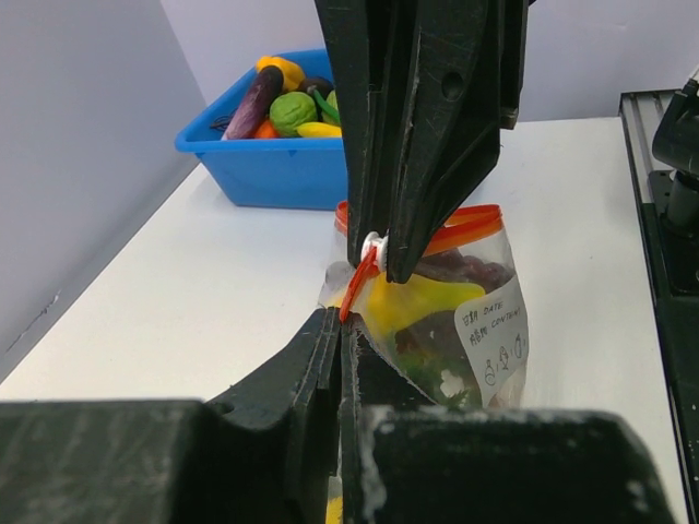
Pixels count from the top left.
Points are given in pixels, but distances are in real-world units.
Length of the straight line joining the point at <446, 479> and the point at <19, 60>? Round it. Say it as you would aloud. seventy-six centimetres
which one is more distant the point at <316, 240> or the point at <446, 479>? the point at <316, 240>
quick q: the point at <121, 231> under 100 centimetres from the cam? yep
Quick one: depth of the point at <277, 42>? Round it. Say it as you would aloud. eighty-one centimetres
